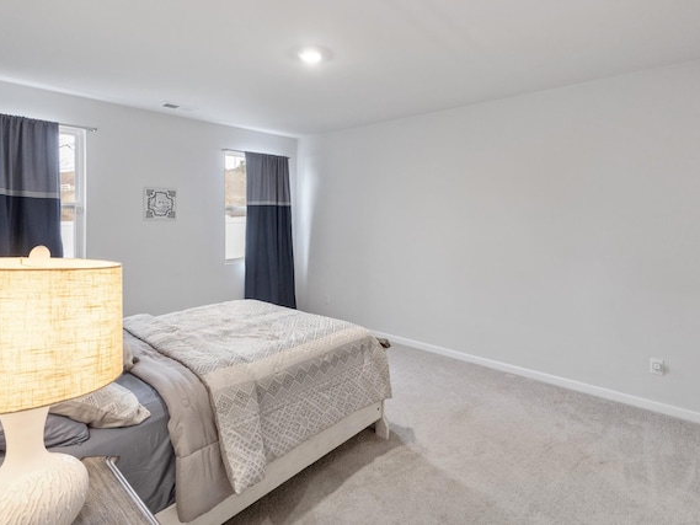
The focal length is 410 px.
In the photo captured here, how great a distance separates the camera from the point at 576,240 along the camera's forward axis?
3141 mm

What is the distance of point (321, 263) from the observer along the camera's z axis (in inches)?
206

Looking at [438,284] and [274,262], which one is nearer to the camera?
[438,284]

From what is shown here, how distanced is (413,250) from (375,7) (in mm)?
2530

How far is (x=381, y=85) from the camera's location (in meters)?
3.18

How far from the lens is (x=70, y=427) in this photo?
146cm

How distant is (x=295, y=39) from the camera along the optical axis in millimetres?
2416

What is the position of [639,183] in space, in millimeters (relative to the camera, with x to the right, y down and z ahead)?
(2056, -559, 2823)

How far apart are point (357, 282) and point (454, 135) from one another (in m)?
1.96

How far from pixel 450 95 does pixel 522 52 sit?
92 centimetres

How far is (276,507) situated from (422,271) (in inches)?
106

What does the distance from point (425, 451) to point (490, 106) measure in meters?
2.87

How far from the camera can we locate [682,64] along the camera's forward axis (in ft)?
8.59

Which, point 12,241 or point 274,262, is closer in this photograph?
point 12,241

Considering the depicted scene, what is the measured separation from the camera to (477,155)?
3673 millimetres

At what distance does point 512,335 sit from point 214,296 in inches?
126

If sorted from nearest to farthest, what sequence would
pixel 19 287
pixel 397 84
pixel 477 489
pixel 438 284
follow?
pixel 19 287, pixel 477 489, pixel 397 84, pixel 438 284

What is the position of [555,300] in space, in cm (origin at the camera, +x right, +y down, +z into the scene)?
(169, 31, 329)

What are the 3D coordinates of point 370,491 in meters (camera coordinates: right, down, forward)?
(0.11, 1.15, 2.05)

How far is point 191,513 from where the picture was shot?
1.60m

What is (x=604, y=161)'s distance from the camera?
2.96 m

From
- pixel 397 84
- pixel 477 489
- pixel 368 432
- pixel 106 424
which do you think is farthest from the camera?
pixel 397 84

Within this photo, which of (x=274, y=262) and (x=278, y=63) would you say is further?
(x=274, y=262)
